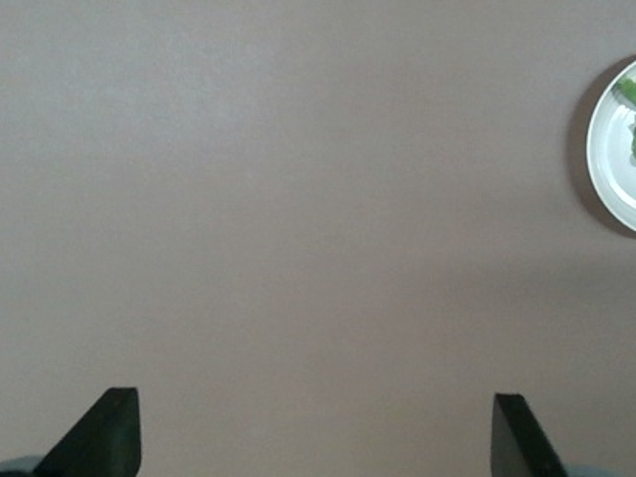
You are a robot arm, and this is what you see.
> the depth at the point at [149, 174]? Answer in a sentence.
The distance between the camera and the point at [149, 174] comes out to 636 millimetres.
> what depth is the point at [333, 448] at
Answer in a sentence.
The point at [333, 448] lies at roughly 679 millimetres from the camera.
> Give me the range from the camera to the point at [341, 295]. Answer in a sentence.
Along the camera's viewing axis, the point at [341, 295] is 647 millimetres out.
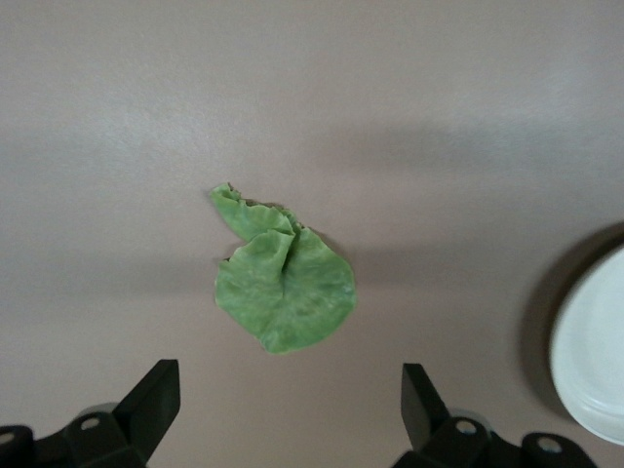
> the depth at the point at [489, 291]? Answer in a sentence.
The distance between the camera and the point at [489, 291] comes out to 313 millimetres.
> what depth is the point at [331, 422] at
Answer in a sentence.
The point at [331, 422] lies at roughly 341 millimetres from the camera.
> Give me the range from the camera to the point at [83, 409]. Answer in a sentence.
Along the camera's viewing axis, the point at [83, 409] is 333 millimetres out.
